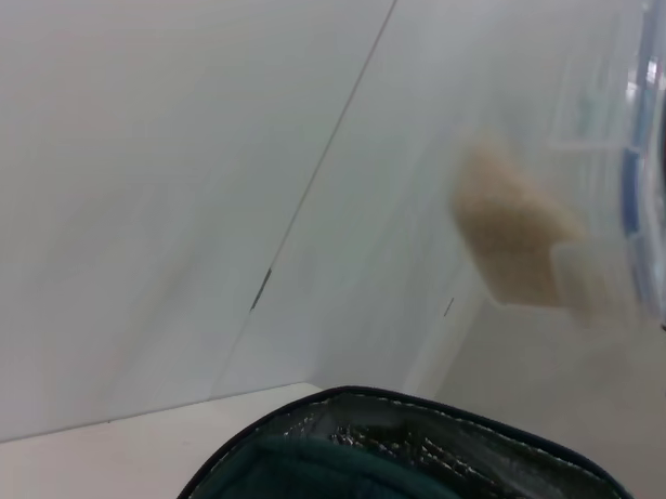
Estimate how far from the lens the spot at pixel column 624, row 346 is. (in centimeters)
143.9
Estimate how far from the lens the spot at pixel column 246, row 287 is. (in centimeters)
59.5
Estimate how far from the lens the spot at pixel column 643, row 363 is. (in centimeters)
142.3
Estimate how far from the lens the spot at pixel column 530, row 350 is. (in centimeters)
151.5
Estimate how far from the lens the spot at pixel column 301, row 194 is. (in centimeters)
60.1
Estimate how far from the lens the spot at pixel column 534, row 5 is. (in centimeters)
88.9
